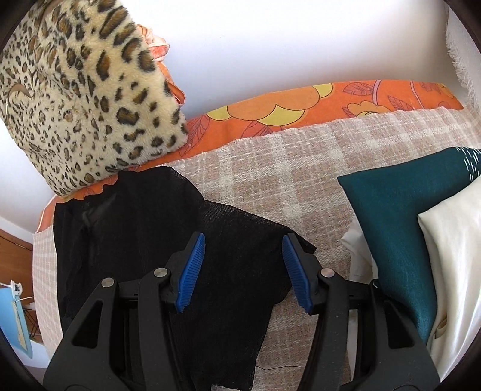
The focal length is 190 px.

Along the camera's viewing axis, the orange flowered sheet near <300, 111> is 17.6 cm out.
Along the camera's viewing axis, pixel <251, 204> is 14.2 cm out.
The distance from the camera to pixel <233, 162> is 16.3 cm.
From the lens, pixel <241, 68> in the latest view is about 21.9 cm away.
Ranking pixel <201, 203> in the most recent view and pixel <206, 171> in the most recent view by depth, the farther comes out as pixel <206, 171> in the most recent view.
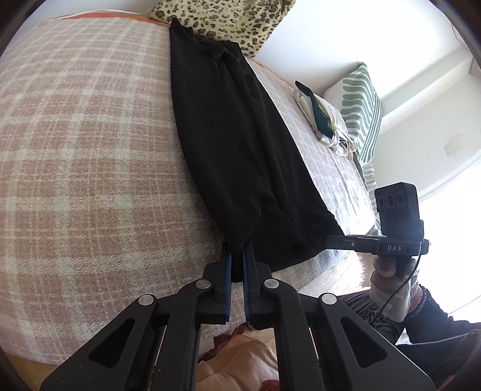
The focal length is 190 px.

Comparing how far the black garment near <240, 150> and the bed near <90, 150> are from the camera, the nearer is the bed.
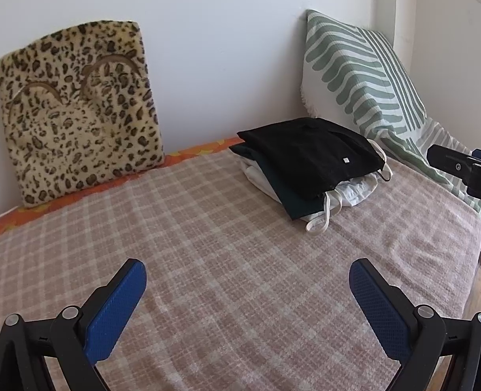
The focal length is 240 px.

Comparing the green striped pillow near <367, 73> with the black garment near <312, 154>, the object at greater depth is the green striped pillow.
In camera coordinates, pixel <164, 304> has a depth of 25.9 cm.
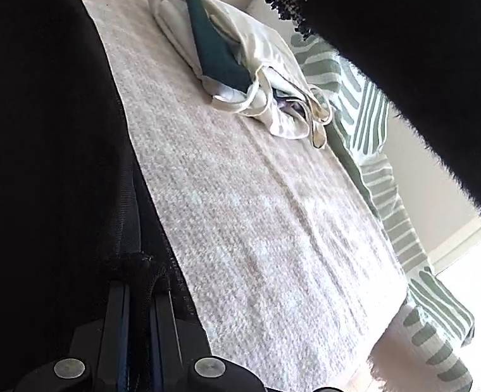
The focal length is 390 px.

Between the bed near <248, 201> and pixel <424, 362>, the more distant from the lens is pixel <424, 362>.
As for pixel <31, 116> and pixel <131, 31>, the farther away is pixel <131, 31>.
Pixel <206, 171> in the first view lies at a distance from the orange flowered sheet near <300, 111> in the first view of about 11.6 cm.
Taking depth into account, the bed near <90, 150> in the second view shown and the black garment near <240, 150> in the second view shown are 14.5 cm apart.
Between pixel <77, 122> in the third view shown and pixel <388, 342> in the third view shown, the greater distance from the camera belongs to pixel <77, 122> in the third view shown.
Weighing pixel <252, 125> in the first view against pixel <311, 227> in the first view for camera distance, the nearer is pixel <311, 227> in the first view.
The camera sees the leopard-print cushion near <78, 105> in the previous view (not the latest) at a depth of 41.2 cm.
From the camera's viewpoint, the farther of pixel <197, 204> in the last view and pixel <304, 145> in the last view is pixel <304, 145> in the last view.
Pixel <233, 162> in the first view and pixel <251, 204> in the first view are 4.4 cm apart.
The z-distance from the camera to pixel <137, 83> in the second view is 15.7 cm.
